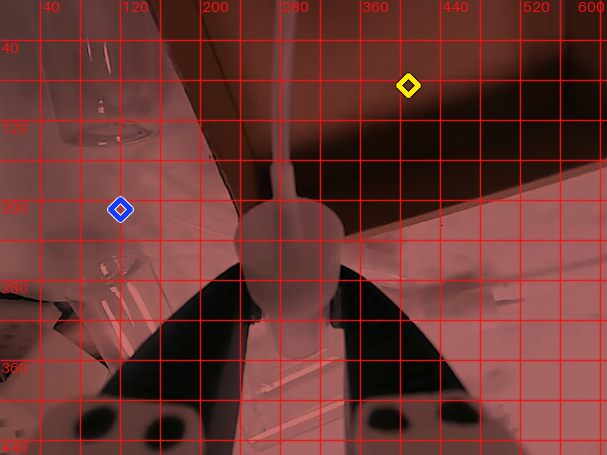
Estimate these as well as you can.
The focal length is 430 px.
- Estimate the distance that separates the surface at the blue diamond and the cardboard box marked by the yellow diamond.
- ~0.155 m
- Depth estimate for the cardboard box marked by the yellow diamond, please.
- 0.200 m or so.
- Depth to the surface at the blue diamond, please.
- 0.220 m.
